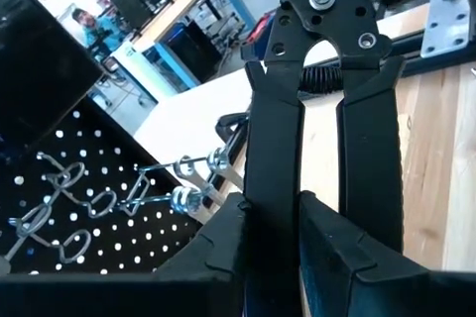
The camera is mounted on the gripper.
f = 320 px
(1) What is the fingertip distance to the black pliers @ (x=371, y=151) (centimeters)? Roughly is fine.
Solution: The gap is 4 centimeters.
